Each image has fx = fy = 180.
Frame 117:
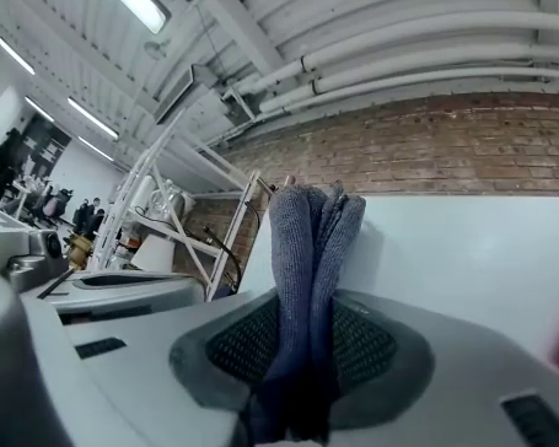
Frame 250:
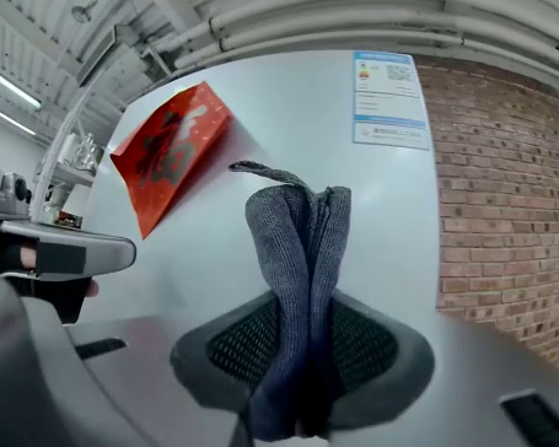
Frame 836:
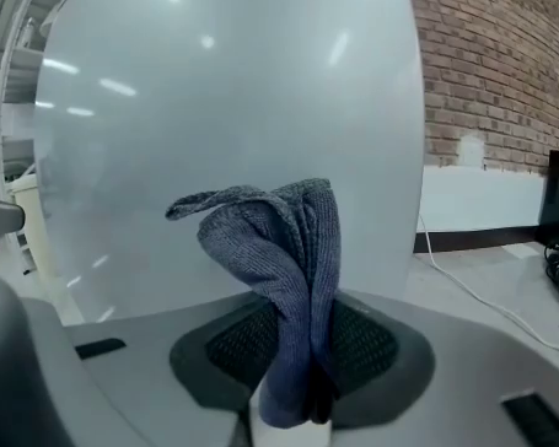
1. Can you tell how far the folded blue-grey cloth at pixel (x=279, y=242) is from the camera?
0.100 m
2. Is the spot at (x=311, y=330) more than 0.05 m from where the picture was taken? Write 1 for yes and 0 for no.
1
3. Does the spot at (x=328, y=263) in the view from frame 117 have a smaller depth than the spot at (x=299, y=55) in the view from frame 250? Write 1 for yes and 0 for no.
1
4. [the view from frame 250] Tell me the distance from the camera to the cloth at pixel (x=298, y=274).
0.096 m
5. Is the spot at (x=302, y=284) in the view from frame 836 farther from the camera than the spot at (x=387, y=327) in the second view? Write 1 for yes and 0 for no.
1
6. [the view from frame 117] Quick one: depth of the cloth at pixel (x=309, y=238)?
0.101 m
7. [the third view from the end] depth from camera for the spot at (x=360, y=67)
0.722 m
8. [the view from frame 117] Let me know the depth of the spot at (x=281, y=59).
1.104 m
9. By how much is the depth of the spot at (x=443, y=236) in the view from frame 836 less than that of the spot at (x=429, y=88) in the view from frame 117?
0.128 m
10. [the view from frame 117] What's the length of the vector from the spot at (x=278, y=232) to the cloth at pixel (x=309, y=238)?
0.017 m
